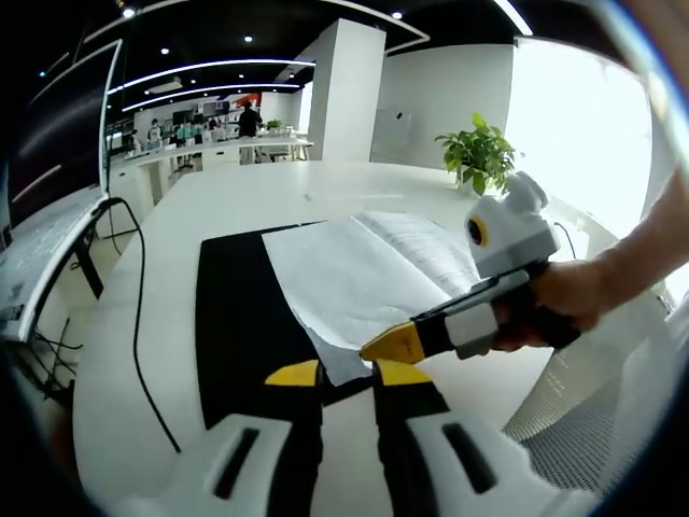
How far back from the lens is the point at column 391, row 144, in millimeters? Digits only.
3250
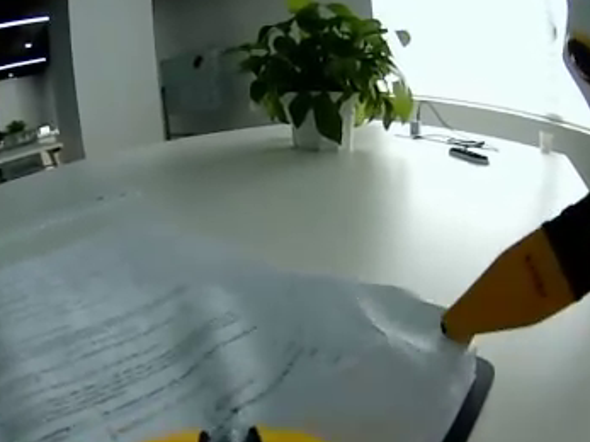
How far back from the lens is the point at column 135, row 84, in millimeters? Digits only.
2568
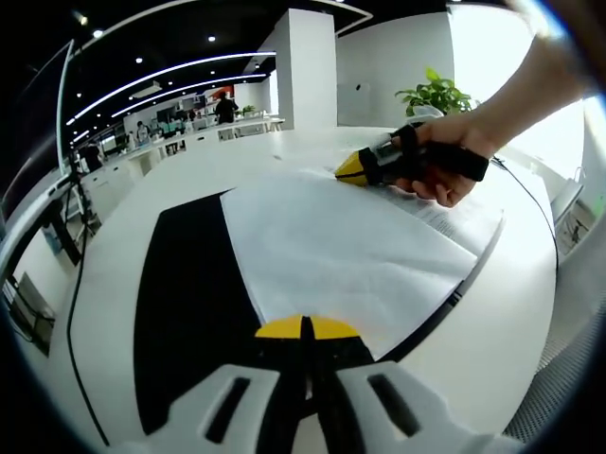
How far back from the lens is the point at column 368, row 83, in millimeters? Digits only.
2559
